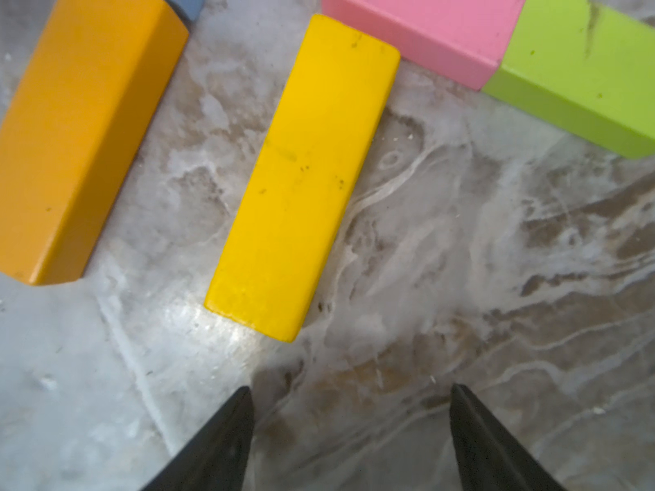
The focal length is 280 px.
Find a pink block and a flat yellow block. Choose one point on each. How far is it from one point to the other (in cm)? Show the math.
Pink block: pixel (425, 33), depth ≈ 8.4 cm
Flat yellow block: pixel (303, 178), depth ≈ 8.3 cm
Difference across the image ≈ 5.6 cm
Depth difference = 8.4 - 8.3 = 0.1 cm
Total distance = √(difference across the image² + depth difference²) = √(5.6² + 0.1²) = 5.6 cm
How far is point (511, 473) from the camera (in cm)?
6.1
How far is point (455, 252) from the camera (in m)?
0.098
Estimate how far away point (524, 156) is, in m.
0.098
